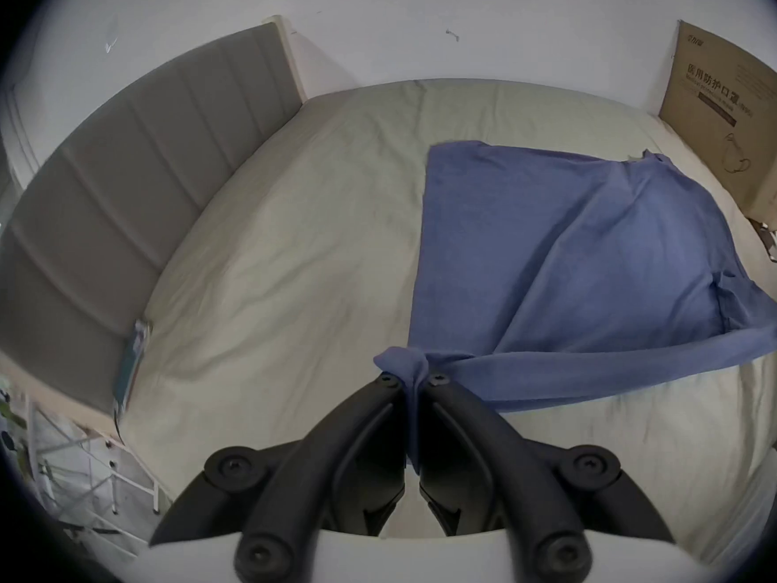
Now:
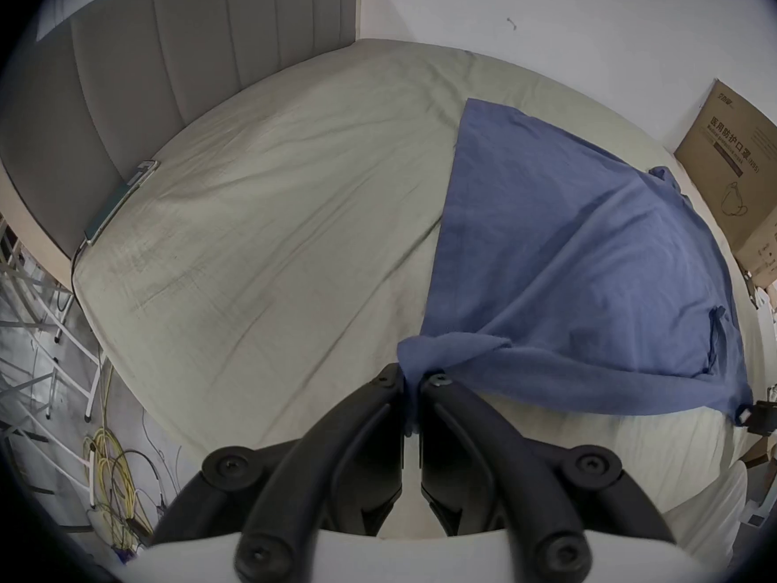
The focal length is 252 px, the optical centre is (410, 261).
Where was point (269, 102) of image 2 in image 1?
[226, 234]
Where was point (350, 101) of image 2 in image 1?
[299, 220]
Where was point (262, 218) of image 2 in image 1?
[254, 406]
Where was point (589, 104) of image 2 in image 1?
[557, 100]
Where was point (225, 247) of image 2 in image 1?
[237, 436]
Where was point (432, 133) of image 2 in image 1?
[385, 250]
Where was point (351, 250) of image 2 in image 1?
hidden
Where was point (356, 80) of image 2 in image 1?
[303, 179]
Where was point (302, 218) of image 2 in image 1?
[286, 406]
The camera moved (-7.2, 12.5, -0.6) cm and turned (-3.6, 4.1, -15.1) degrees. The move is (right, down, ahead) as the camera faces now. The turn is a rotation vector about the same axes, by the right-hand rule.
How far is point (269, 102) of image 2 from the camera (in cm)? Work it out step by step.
Same point in image 1: (226, 234)
Lens distortion: too large to triangulate
Depth by eye ~ 34.0 cm
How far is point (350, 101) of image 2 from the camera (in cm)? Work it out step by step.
Same point in image 1: (299, 220)
Lens distortion: too large to triangulate
Depth by eye ~ 33.8 cm
